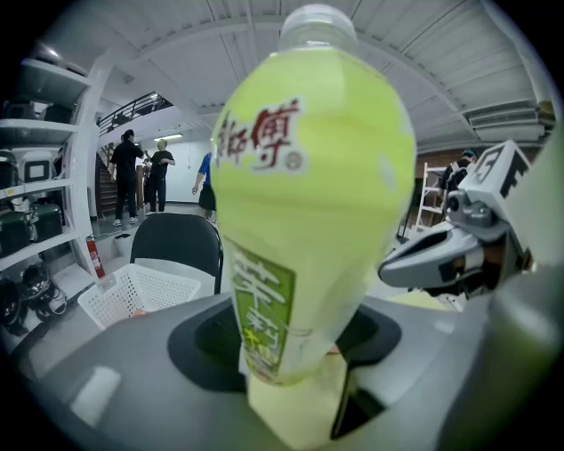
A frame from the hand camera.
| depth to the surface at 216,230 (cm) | 44.2 |
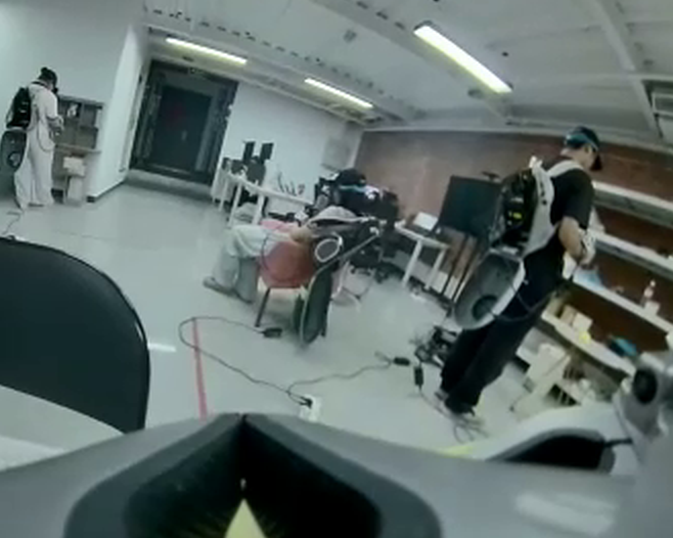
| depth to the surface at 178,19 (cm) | 327.7 |
